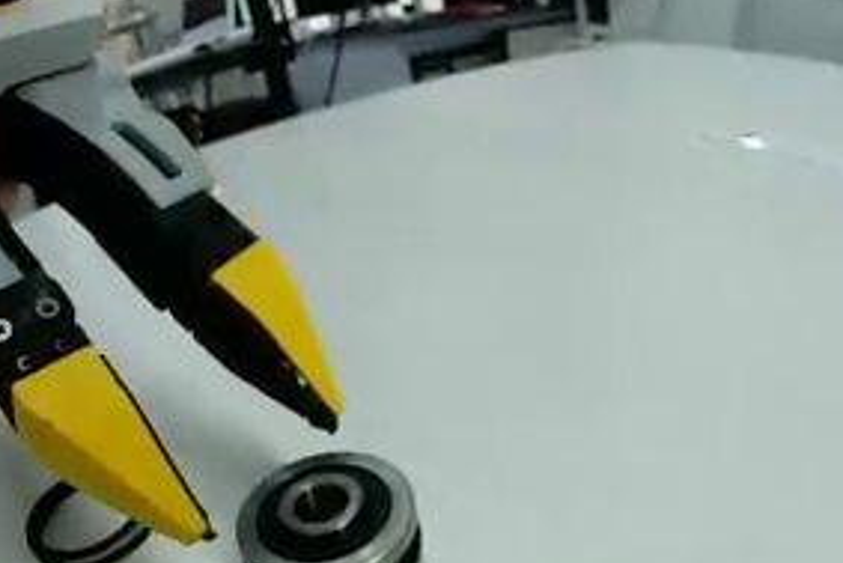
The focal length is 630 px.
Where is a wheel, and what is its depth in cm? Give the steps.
Position in the image: (326, 540)
Edge pixels: (243, 558), (418, 523)
Size in the image = sqrt((418 - 243)**2 + (558 - 523)**2) = 178 px
Physical size ~ 4.0 cm
Depth = focal length * physical size / size in the image = 630 * 4.0 / 178 = 14.2 cm
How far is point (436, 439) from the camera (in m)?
0.183
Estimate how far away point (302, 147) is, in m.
0.564
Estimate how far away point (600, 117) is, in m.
0.503
